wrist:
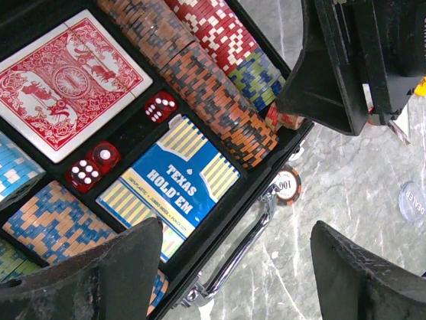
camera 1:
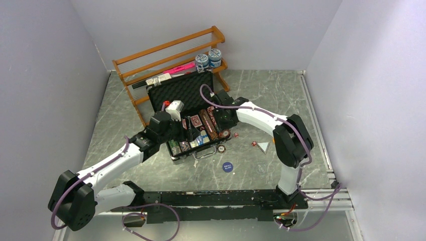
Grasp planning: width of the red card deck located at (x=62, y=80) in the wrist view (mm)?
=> 89 mm.
